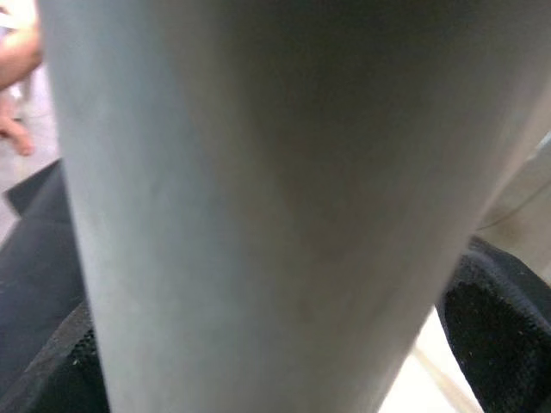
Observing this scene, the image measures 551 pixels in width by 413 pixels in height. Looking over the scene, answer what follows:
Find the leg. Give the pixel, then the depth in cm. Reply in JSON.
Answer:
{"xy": [259, 190], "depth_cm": 4.4}

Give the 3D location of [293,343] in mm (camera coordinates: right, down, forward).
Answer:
(2, 20, 50)

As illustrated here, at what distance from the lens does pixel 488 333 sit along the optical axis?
62 millimetres

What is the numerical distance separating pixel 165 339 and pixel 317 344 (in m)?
0.02

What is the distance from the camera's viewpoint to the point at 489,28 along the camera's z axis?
1.60 inches

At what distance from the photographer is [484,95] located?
4.6 centimetres

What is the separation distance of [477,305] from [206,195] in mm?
51

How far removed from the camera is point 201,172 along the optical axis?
0.04m

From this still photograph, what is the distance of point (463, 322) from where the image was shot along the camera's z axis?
6.6cm

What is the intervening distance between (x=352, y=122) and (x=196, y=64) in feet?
0.06

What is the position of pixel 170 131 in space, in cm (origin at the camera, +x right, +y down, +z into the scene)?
(-1.4, -0.9, 4.4)

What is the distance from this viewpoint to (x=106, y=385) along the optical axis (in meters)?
0.06

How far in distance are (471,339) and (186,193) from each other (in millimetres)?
58

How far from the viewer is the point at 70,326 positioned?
6.3 cm

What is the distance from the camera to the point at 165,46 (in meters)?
0.04
